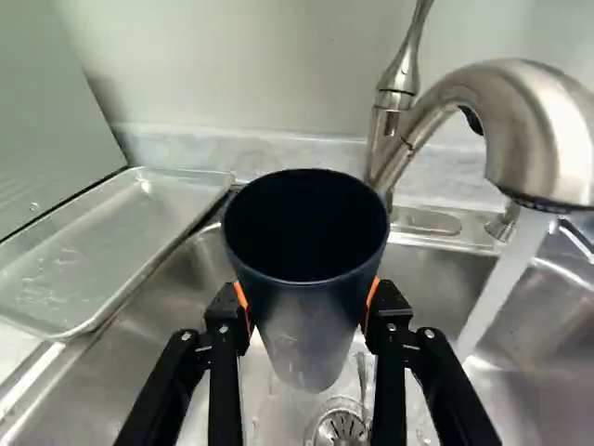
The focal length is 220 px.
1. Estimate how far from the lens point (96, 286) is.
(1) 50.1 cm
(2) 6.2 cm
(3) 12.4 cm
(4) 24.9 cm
(4)
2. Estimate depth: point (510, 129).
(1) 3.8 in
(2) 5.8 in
(1)
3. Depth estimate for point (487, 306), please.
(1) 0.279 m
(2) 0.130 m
(2)
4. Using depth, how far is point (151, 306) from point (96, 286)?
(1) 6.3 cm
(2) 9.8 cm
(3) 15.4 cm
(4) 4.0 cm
(1)
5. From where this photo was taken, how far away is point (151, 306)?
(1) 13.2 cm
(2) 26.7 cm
(2)
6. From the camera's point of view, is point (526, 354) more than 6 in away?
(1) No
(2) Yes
(2)
